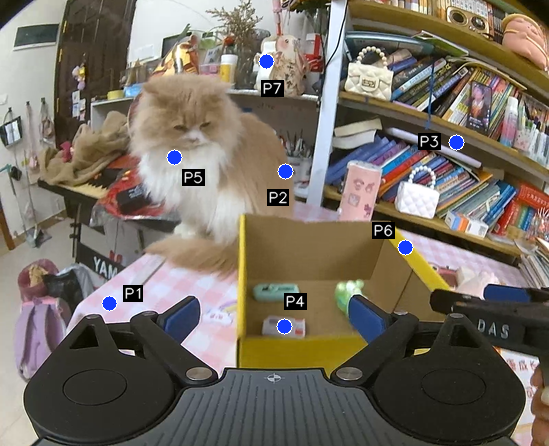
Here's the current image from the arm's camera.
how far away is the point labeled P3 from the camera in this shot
around 24in
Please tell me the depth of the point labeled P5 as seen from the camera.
around 14in
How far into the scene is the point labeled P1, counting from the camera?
around 12in
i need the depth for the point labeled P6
around 13in
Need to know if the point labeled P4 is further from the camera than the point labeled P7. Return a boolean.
false
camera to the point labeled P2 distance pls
around 19in
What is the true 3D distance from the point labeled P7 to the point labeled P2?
around 14in
